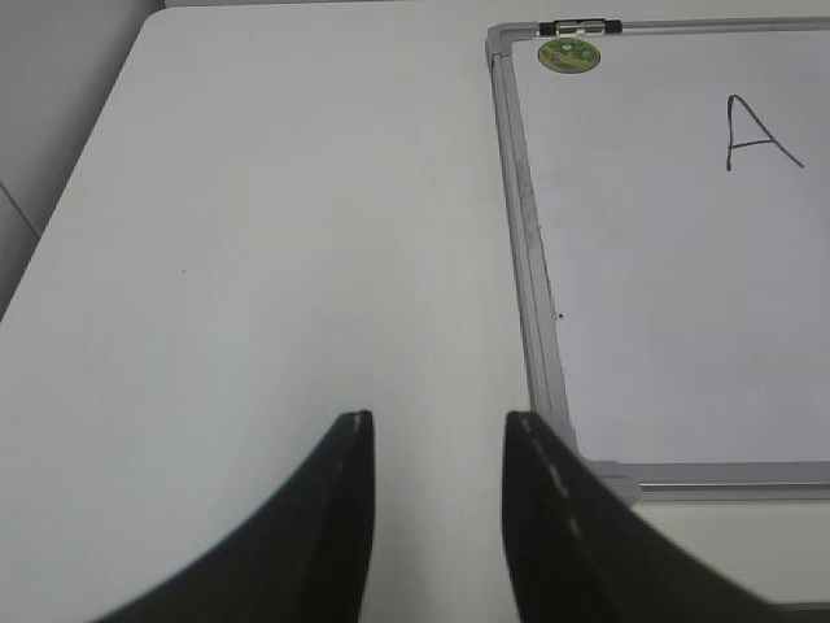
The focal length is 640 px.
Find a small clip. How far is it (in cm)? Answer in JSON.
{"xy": [582, 26], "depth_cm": 63.1}
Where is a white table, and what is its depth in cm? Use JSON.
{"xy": [261, 234], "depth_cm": 48.2}
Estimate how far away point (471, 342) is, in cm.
41.4
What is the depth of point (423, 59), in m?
0.62
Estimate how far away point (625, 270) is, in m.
0.44
